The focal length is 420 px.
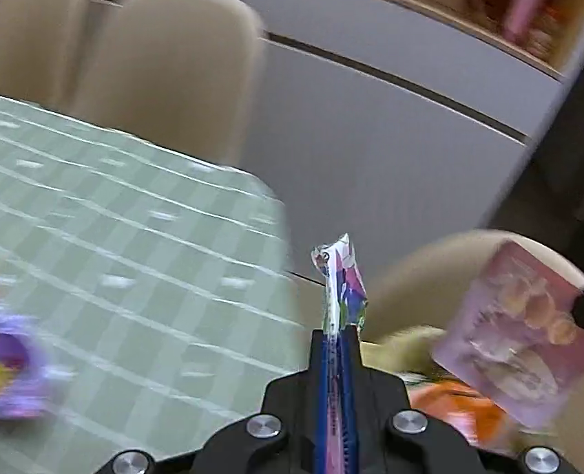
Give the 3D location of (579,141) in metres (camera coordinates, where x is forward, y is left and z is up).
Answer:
(2.370, -1.960, 0.674)

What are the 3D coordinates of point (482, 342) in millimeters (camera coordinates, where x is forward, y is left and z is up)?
(192, -95, -53)

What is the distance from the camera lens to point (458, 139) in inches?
40.25

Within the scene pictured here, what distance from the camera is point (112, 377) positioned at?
27.9 cm

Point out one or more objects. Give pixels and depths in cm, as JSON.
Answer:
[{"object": "cartoon wrapper", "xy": [343, 284], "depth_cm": 13.8}]

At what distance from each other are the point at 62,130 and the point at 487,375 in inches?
20.95

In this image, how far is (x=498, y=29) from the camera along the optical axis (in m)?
0.971

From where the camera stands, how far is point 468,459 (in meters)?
0.064

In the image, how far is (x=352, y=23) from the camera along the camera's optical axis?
0.928m

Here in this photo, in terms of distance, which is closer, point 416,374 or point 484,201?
point 416,374

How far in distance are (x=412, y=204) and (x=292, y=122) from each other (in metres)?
0.410

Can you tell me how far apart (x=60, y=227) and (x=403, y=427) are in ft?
1.259

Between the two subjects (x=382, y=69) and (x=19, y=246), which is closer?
(x=19, y=246)

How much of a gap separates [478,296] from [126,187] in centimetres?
37.0

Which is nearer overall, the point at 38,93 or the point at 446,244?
the point at 446,244

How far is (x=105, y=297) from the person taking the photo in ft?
1.073

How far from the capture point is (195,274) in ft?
1.222

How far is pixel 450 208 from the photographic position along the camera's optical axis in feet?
3.741
